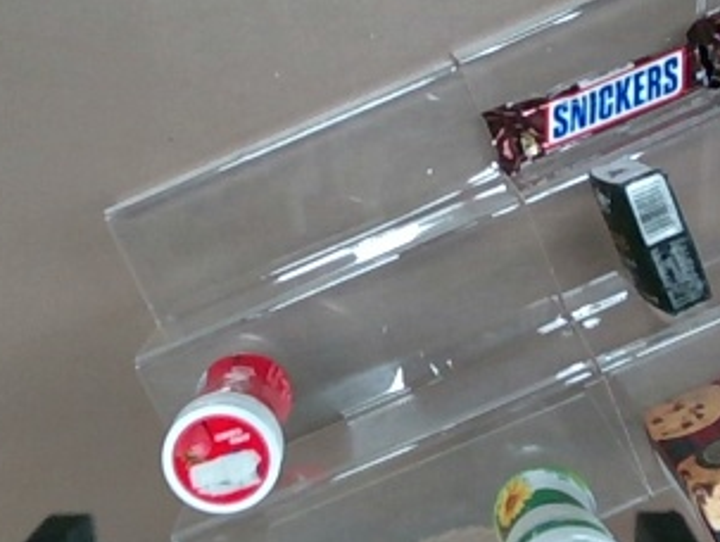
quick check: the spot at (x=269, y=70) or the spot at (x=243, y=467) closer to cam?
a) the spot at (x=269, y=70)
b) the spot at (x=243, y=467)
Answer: b
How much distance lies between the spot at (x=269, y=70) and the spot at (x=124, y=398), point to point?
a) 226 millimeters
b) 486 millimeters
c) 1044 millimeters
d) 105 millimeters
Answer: a
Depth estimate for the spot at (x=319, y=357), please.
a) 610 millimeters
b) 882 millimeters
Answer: a
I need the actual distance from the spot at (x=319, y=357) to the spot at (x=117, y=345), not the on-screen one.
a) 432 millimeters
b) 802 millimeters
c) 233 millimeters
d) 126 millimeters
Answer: d
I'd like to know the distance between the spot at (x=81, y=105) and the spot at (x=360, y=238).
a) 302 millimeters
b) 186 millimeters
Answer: b
